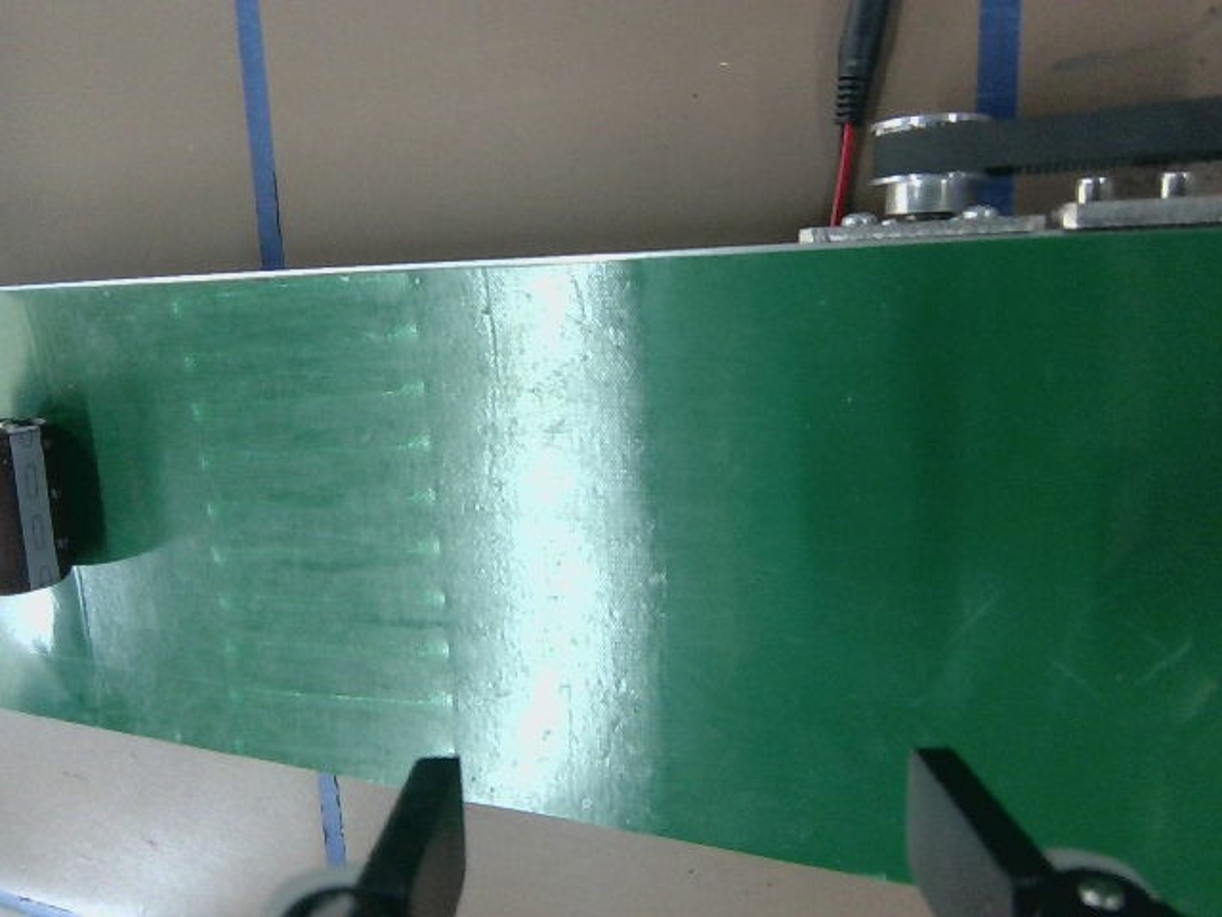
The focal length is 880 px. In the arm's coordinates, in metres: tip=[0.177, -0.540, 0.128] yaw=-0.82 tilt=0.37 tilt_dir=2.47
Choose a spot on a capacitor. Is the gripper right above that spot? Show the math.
Capacitor: pixel (35, 545)
Going straight down, the gripper lands at: (756, 660)
Offset right in the image ≈ -0.229 m
Offset up in the image ≈ 0.015 m
Image right, in the arm's axes = (cos(yaw), sin(yaw)) = (cos(-0.82), sin(-0.82)) = (0.682, -0.731)
Image up, in the arm's axes = (-sin(yaw), cos(yaw)) = (0.731, 0.682)
Move = offset right × image right + offset up × image up = -0.229 × (0.682, -0.731) + 0.015 × (0.731, 0.682) = (-0.145, 0.178) m
Target = tip + move = (0.177, -0.540) + (-0.145, 0.178) = (0.032, -0.362) m
Length of the move = √((-0.145)² + 0.178²) = 0.230 m
Lined up (within 0.02 m)? 0.230 ≥ 0.02, so no
